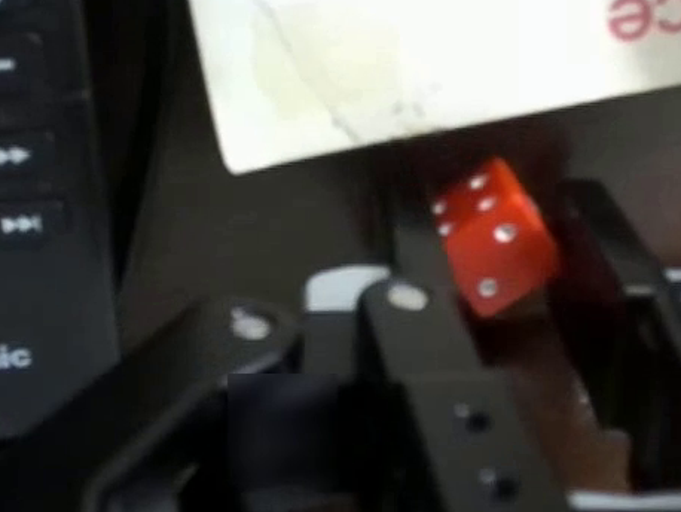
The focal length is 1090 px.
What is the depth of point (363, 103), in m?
0.163
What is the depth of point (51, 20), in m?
0.136
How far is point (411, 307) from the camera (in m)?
0.125
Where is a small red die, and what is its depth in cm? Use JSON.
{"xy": [501, 247], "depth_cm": 16.0}
